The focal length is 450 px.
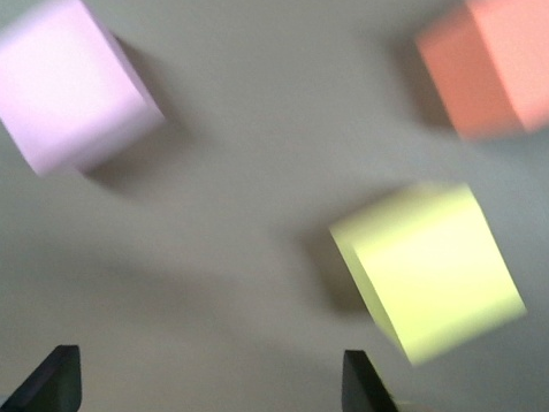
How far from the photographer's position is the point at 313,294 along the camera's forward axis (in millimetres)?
281

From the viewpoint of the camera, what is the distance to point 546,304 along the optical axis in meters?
0.293

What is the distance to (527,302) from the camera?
292 millimetres

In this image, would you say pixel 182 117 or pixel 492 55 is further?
pixel 182 117

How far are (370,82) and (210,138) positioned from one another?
0.102 m

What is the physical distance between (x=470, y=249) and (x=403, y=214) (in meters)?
0.039

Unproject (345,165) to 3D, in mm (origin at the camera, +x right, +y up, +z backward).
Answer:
(43, 25, -275)

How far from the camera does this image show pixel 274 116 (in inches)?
10.61

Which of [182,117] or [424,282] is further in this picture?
[182,117]

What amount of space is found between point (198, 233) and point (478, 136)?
181mm

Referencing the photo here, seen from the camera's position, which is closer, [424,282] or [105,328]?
[424,282]

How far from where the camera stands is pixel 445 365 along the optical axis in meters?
0.291

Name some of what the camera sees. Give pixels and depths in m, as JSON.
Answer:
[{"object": "orange-red block", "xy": [520, 42], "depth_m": 0.215}, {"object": "pink block", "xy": [59, 81], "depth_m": 0.200}, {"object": "yellow block", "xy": [429, 269], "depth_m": 0.219}]

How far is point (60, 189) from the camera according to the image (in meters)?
0.263

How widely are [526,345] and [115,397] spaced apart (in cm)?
26.3

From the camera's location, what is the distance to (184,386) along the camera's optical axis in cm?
27.9

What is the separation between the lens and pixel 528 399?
0.975 feet

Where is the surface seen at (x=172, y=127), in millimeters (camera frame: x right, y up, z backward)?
(-62, 48, -265)
